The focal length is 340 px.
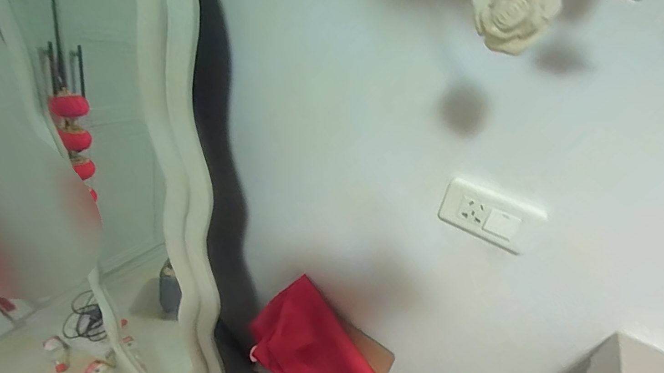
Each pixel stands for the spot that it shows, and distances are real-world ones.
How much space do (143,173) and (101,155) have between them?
17.3 cm

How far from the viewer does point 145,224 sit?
1.631m

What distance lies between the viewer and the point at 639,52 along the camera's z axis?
284mm

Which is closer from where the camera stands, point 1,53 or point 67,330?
point 1,53

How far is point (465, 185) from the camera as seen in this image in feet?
1.392

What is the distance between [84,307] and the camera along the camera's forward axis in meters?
1.257

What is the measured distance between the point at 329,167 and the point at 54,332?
126.7 centimetres

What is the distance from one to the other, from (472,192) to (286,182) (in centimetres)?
59.0

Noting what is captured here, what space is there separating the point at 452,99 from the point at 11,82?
1.060 meters

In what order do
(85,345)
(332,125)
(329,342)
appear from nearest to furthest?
(329,342) → (332,125) → (85,345)

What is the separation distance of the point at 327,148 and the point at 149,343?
1333 mm

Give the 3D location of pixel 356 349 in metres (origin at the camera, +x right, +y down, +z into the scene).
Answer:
(0.054, 0.362, 0.745)

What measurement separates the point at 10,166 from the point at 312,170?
0.841 m

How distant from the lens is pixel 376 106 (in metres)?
0.747

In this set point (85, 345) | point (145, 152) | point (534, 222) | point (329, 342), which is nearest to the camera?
point (534, 222)

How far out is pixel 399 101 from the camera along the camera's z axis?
749mm

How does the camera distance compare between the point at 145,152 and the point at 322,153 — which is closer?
the point at 322,153

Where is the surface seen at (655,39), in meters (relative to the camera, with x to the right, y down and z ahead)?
(0.263, -0.120, 0.273)

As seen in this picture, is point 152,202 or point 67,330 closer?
point 67,330

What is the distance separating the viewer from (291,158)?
34.78 inches

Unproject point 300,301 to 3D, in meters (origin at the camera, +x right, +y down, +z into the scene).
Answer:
(-0.067, 0.247, 0.716)

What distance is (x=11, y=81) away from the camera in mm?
838

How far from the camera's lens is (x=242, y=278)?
958 millimetres
